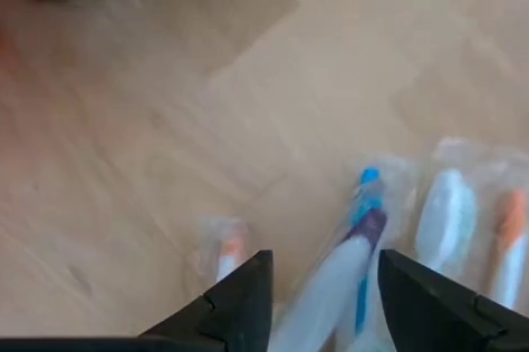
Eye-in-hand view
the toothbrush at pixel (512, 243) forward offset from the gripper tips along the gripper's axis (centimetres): 0.8
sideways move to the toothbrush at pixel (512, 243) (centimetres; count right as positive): 6.1
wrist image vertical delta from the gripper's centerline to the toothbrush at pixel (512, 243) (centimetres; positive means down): -0.3
